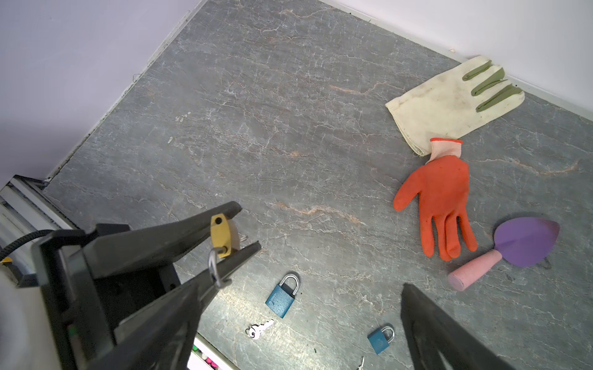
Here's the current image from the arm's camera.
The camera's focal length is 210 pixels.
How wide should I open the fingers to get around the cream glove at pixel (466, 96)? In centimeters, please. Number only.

13.1

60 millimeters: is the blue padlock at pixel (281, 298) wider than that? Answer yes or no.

No.

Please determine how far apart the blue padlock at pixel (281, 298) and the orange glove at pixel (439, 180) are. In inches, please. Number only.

13.3

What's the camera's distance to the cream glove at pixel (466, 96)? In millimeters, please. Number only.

423

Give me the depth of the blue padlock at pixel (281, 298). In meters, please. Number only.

0.347

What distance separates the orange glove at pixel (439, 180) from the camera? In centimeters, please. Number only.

37.3

